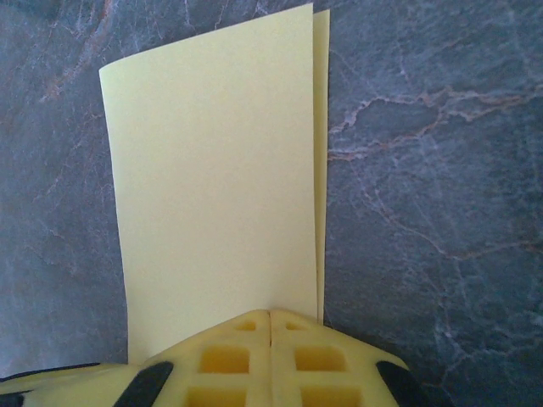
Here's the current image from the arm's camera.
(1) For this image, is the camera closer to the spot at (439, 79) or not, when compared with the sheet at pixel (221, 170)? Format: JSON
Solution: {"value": true}
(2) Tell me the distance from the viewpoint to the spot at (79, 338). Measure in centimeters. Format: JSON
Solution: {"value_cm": 14.5}
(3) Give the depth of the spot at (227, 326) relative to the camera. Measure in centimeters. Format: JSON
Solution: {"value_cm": 7.7}
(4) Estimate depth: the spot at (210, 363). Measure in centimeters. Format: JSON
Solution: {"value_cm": 7.1}
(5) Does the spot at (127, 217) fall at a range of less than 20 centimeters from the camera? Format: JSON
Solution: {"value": true}
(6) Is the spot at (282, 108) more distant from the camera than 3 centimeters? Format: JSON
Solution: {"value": true}
